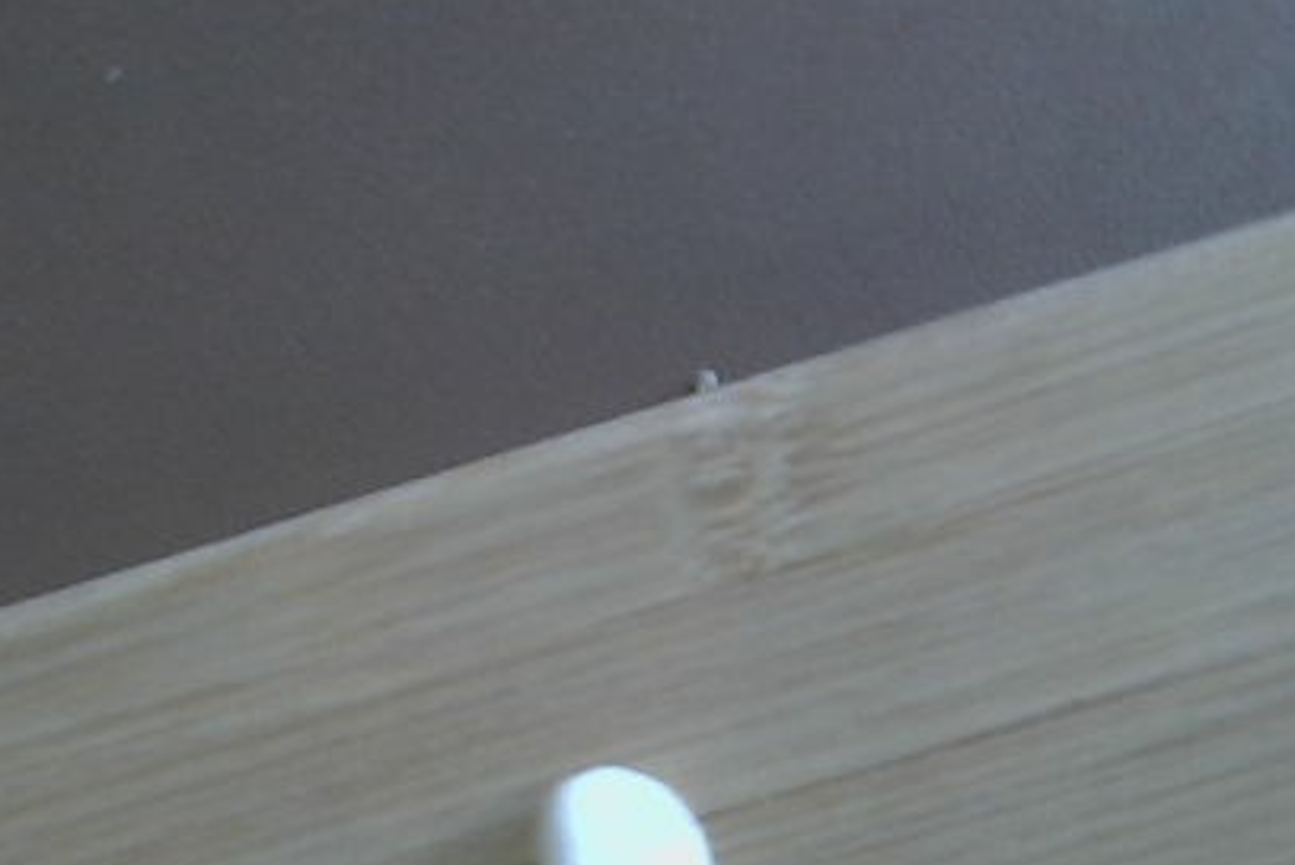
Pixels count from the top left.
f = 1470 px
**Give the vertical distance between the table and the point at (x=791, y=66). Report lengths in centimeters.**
0.0 cm

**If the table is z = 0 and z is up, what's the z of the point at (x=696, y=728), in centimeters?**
1.7 cm

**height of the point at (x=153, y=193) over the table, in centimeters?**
0.0 cm

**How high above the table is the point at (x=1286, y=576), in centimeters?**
1.7 cm

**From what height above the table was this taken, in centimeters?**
16.9 cm

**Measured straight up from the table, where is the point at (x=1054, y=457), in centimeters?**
1.7 cm

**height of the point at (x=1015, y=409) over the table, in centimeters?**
1.6 cm

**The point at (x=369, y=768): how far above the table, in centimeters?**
1.7 cm

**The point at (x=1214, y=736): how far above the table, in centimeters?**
1.7 cm

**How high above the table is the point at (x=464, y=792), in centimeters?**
1.7 cm

